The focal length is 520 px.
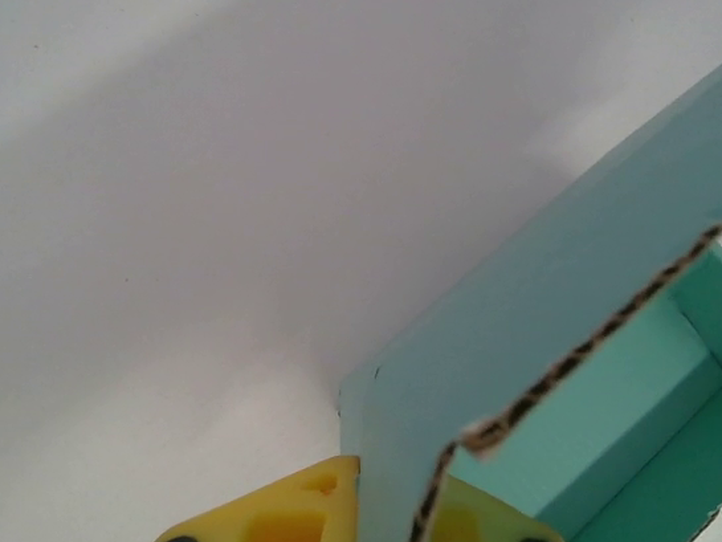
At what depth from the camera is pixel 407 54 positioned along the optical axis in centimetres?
24.4

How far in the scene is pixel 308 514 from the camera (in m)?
0.069

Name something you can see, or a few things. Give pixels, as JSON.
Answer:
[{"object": "box", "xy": [559, 316]}]

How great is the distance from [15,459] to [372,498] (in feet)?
0.606

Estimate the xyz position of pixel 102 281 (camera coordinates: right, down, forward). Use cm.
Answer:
(-10.5, 0.4, 20.8)

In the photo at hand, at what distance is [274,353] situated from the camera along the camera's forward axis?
0.210 metres

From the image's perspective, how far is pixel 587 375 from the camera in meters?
0.221

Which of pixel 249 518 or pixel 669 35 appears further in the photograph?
pixel 669 35

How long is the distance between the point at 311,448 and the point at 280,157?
12.3cm

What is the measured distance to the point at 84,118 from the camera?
0.221 m

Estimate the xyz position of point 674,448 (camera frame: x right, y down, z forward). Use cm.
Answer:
(13.1, 7.4, 21.4)

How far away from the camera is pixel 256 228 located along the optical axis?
0.721 feet

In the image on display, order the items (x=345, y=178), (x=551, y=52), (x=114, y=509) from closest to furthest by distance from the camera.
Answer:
(x=114, y=509), (x=345, y=178), (x=551, y=52)

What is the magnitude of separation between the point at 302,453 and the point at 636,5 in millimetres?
268

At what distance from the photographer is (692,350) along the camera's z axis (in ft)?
0.747

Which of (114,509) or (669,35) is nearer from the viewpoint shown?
(114,509)

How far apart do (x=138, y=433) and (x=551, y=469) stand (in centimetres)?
16.7

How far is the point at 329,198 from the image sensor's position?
226 mm
